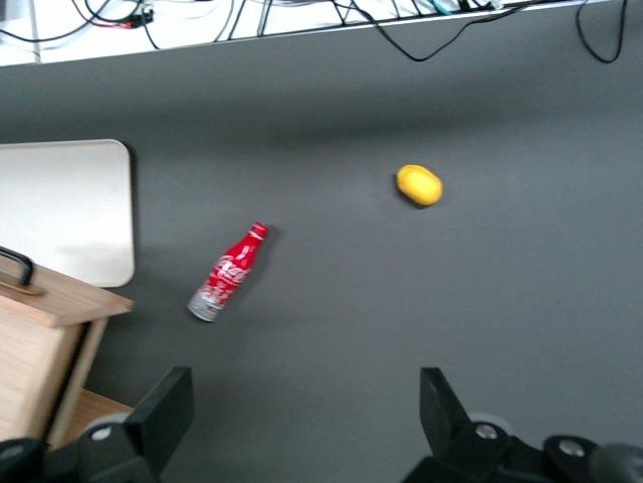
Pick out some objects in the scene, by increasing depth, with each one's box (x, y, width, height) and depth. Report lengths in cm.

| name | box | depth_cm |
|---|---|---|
| wooden box | [0, 257, 133, 190] | 41.0 |
| yellow lemon | [396, 165, 47, 41] | 64.8 |
| red coca-cola bottle | [188, 222, 81, 100] | 65.1 |
| white tray | [0, 140, 135, 148] | 71.1 |

